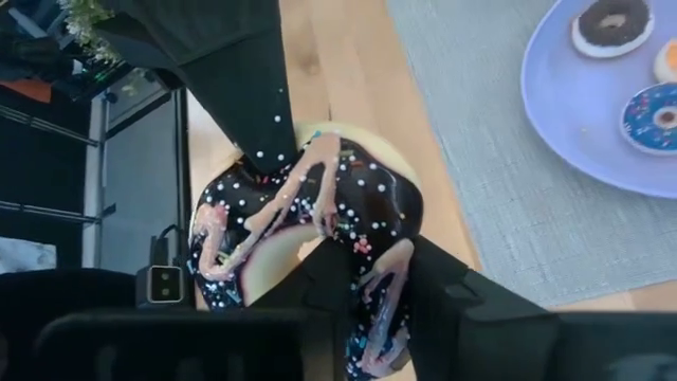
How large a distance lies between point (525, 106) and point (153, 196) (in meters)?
2.143

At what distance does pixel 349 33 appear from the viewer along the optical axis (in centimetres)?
41.8

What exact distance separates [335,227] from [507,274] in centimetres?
23.9

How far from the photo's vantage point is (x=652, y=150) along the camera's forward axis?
239 mm

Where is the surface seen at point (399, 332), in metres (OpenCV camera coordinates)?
(0.017, 0.039, 0.094)

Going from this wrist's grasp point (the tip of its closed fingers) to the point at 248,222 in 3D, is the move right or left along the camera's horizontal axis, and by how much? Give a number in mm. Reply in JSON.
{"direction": "left", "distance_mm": 36}

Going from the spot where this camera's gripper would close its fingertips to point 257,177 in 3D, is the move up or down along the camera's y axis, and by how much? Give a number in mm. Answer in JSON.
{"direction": "up", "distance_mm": 22}

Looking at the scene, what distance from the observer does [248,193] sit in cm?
9.9

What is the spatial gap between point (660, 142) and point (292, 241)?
0.275 m

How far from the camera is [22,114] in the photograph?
2076 millimetres

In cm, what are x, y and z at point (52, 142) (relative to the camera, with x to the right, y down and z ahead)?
(-183.4, -31.2, 219.0)

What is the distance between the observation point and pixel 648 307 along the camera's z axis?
233 mm

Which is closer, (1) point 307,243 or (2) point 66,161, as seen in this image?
(1) point 307,243

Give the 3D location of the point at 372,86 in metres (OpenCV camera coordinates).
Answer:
(0.039, -0.116, 0.383)

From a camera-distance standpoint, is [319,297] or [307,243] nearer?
[319,297]

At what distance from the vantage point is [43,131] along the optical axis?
85.02 inches

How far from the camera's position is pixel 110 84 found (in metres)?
0.680

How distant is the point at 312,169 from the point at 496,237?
24.3 centimetres

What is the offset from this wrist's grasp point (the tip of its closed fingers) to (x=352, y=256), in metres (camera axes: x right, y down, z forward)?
(-0.007, -0.002, -0.021)

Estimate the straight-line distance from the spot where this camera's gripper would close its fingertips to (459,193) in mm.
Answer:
225

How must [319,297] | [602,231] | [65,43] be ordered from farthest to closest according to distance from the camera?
1. [65,43]
2. [602,231]
3. [319,297]

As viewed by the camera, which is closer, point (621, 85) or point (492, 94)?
point (621, 85)

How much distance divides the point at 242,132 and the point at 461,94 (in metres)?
0.287

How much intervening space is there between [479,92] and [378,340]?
29.3 centimetres

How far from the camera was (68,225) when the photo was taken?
210.3 cm

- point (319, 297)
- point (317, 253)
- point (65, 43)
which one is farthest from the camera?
point (65, 43)

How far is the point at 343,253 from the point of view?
0.281 feet
